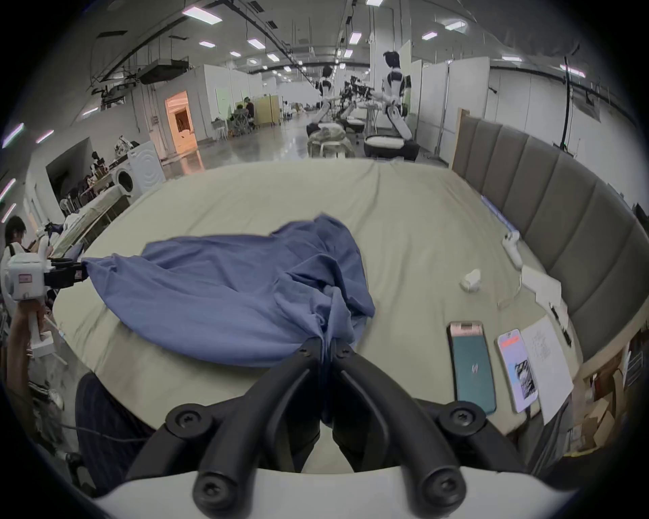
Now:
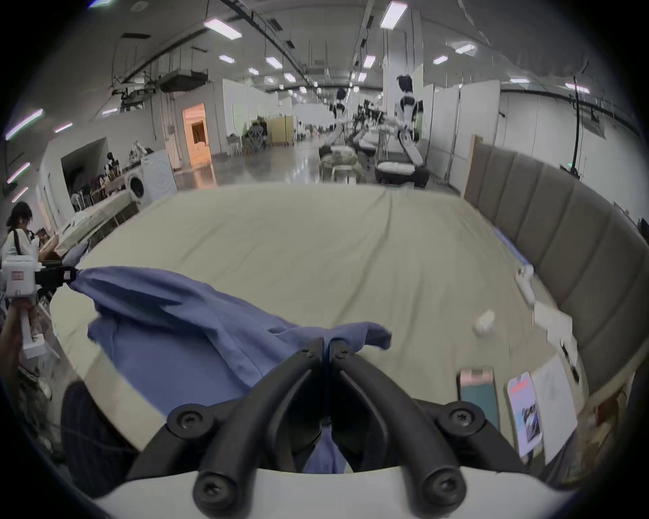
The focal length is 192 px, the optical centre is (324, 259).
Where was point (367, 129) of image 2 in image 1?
[354, 105]
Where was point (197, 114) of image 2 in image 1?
[179, 101]
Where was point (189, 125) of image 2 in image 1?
[173, 114]
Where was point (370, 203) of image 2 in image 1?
[359, 175]
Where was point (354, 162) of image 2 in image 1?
[342, 137]
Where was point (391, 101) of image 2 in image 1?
[378, 76]
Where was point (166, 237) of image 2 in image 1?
[161, 222]
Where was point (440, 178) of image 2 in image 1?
[430, 152]
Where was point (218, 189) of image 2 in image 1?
[207, 173]
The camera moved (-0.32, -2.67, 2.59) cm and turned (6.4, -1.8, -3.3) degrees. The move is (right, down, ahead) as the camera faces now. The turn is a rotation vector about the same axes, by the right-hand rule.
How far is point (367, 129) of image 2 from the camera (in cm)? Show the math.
In image 1: (354, 105)
Lens distortion: too large to triangulate
Estimated depth: about 399.8 cm
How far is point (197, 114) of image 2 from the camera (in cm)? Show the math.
In image 1: (179, 101)
Lens distortion: too large to triangulate
Estimated depth: about 458.8 cm
